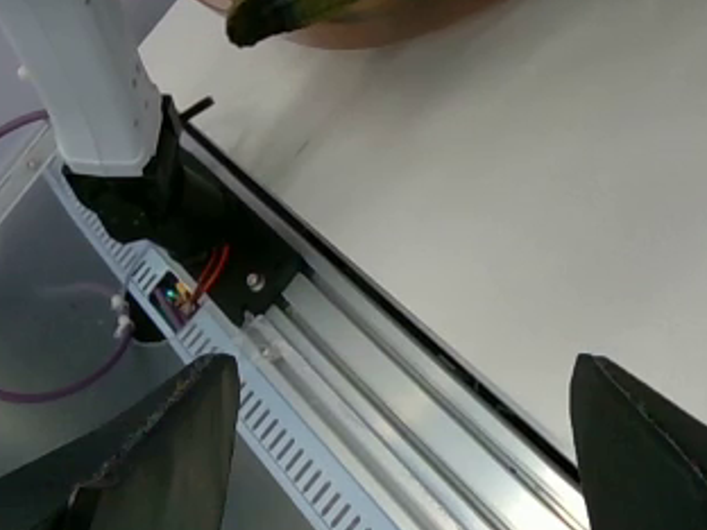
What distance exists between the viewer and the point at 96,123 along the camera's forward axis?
1.775 feet

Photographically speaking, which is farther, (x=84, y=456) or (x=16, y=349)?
(x=16, y=349)

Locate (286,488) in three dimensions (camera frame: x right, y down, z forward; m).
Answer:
(-0.043, 0.145, 0.583)

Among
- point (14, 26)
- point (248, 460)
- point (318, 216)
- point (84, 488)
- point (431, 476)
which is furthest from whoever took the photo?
point (318, 216)

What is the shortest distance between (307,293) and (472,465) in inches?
7.35

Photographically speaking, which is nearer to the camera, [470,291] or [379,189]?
[470,291]

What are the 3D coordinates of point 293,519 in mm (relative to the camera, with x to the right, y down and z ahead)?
(-38, 162, 572)

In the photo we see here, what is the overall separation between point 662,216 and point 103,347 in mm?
457

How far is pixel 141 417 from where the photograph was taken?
0.114 metres

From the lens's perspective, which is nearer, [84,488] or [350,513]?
[84,488]

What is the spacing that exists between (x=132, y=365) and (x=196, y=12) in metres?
0.356

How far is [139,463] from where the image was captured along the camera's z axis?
3.90 inches

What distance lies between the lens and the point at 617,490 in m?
0.116

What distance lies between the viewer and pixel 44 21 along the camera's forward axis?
46.8cm

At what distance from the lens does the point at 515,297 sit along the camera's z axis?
21.48 inches

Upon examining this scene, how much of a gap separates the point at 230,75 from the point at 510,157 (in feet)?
1.016

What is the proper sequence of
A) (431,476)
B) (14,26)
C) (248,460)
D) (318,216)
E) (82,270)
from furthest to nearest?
1. (82,270)
2. (318,216)
3. (248,460)
4. (431,476)
5. (14,26)

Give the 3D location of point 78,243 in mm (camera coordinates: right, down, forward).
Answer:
(-246, -20, 811)

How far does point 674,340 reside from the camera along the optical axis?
0.480 meters

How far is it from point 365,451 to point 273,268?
0.165m

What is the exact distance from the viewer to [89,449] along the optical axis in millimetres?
103

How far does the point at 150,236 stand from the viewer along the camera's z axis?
26.02 inches

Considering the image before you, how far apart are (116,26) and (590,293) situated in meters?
0.313
